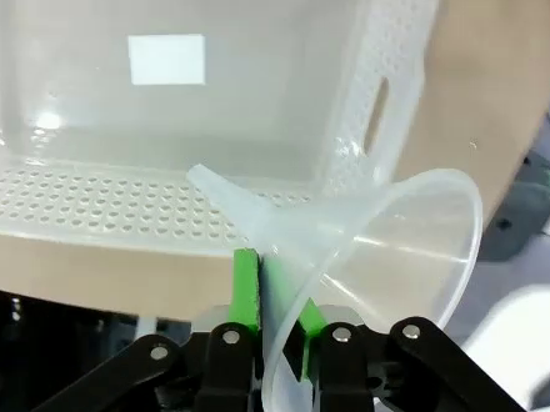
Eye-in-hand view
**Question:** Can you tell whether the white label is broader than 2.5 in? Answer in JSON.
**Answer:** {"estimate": false}

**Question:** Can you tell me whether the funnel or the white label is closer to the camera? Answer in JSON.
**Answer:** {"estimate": "funnel"}

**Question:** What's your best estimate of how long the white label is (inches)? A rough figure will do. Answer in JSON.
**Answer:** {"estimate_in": 2}

